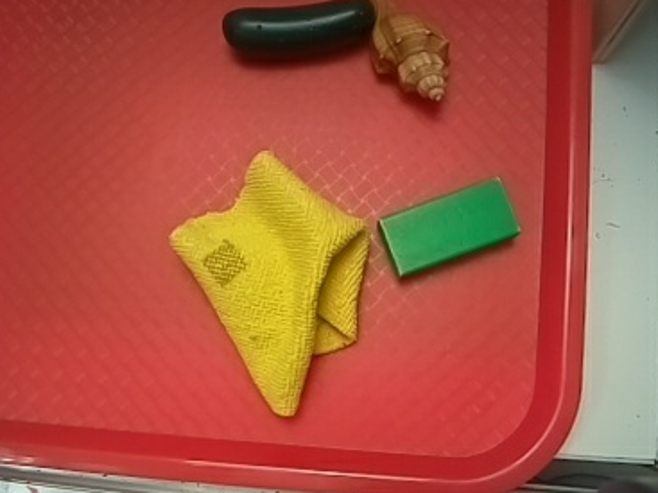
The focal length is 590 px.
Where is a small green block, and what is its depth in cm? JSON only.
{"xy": [450, 224], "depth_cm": 28.1}
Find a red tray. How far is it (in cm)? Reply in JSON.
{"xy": [2, 156], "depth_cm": 30.1}
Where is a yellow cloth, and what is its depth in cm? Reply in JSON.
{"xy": [273, 268], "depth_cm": 27.1}
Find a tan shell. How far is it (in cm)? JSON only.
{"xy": [407, 51], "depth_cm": 28.0}
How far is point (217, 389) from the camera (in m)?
0.290
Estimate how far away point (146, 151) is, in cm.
30.0
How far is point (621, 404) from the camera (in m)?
0.289
